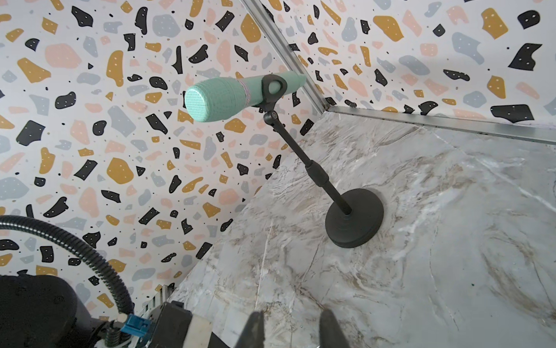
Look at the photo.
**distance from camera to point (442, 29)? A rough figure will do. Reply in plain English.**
394 mm, roughly.

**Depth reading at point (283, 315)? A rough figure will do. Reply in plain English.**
Maybe 466 mm.

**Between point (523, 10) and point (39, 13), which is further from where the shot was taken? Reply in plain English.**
Point (39, 13), it's more distant.

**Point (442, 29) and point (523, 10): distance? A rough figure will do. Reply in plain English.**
Approximately 103 mm.

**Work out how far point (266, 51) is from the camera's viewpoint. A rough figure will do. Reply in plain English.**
Roughly 772 mm from the viewpoint.

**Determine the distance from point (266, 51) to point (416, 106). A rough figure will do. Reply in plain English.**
Approximately 444 mm.

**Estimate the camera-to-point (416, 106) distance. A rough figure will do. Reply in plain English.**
Somewhere near 560 mm.

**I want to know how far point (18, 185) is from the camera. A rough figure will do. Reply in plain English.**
639 mm from the camera.

